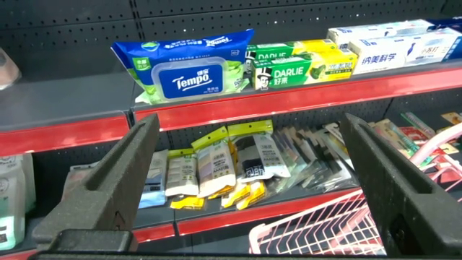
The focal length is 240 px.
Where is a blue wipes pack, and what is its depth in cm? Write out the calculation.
Position in the image: (185, 69)
Edge pixels: (129, 73), (244, 62)
Apparent size = √((244 - 129)² + (73 - 62)²) = 116 px
Real size ≈ 18.2 cm
Depth = focal length × real size / apparent size = 240 × 18.2 / 116 = 37.7 cm
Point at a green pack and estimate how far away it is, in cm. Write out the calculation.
Position in the image: (279, 73)
Edge pixels: (280, 58), (283, 88)
Apparent size = √((283 - 280)² + (88 - 58)²) = 30 px
Real size ≈ 5.7 cm
Depth = focal length × real size / apparent size = 240 × 5.7 / 30 = 45.6 cm
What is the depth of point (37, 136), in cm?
38.9
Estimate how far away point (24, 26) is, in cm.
52.9
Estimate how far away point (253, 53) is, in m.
0.454
